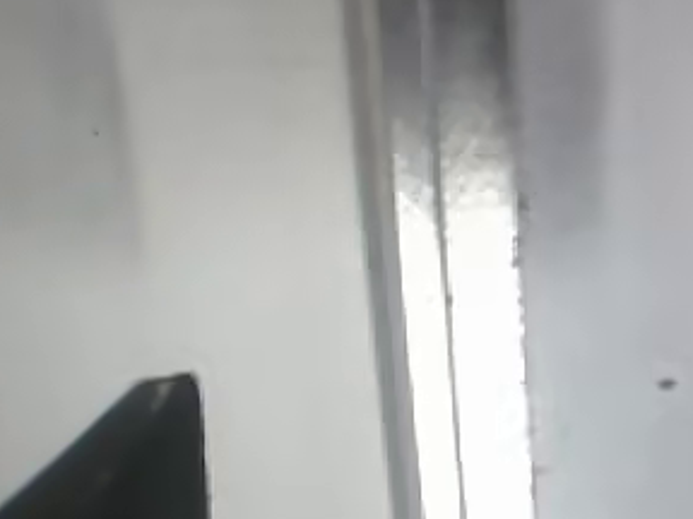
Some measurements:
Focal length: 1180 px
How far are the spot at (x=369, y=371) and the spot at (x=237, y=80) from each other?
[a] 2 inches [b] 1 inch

[a] 2 inches

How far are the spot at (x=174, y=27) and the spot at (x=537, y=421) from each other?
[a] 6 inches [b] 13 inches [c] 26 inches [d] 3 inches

[d] 3 inches

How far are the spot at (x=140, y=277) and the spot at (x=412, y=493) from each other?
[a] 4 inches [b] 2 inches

[b] 2 inches

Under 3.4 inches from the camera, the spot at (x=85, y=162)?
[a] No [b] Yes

[a] No

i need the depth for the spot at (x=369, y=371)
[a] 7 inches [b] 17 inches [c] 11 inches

[a] 7 inches

